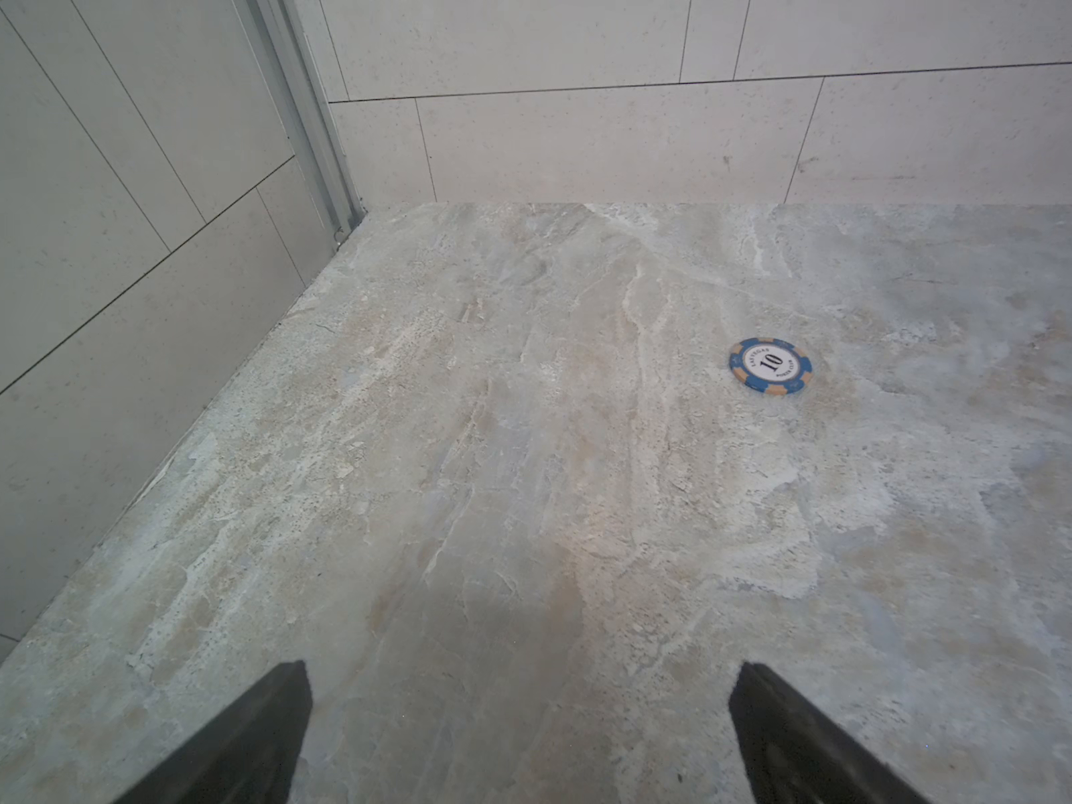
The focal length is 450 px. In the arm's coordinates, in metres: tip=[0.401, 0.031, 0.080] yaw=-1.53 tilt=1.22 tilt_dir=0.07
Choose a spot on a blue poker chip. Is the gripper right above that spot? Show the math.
Blue poker chip: pixel (775, 370)
Going straight down, the gripper lands at: (537, 759)
Error right in the image: about 0.136 m
Error up in the image: about 0.158 m
Image right, in the arm's axes = (cos(yaw), sin(yaw)) = (cos(-1.53), sin(-1.53)) = (0.041, -0.999)
Image up, in the arm's axes = (-sin(yaw), cos(yaw)) = (0.999, 0.041)
Move = error right * image right + error up * image up = 0.136 * (0.041, -0.999) + 0.158 * (0.999, 0.041) = (0.163, -0.129) m
Target = tip + move = (0.401, 0.031) + (0.163, -0.129) = (0.564, -0.098) m
Distance to move = sqrt(0.163^2 + (-0.129)^2) = 0.208 m
Lined up (within 0.02 m)? 0.208 >= 0.02, so no
